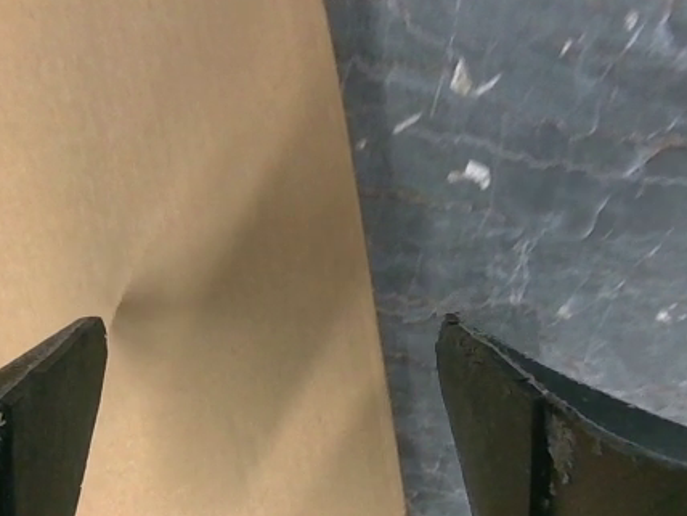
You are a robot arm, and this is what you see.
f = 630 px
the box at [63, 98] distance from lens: 14.5 cm.
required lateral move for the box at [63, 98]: Left.
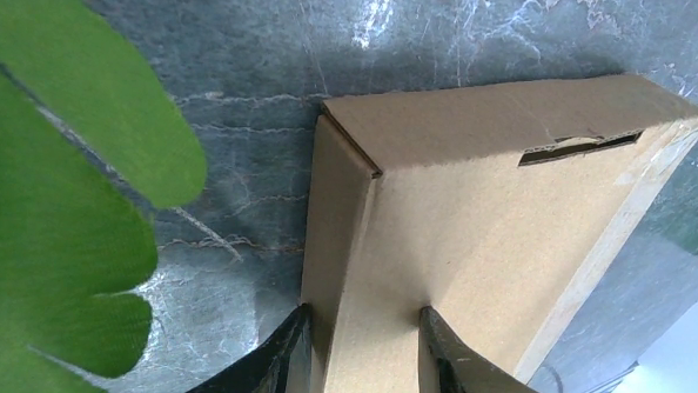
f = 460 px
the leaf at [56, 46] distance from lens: 7.5 cm.
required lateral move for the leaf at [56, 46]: Left.
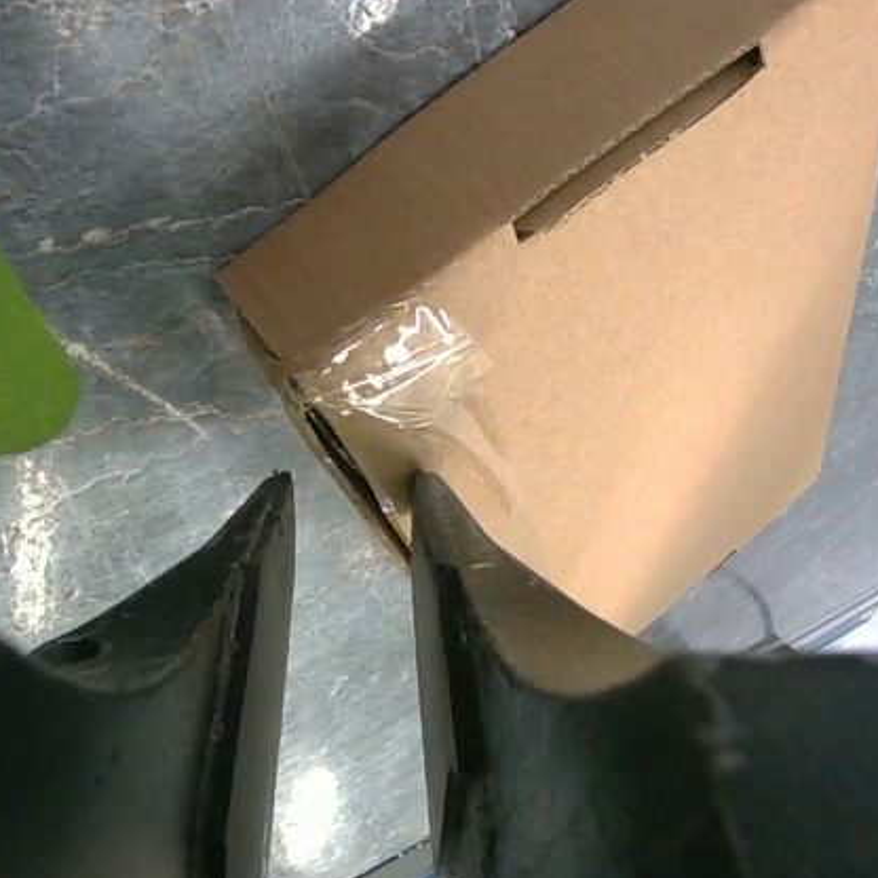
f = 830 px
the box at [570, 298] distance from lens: 14.0 cm.
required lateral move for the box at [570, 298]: Right.
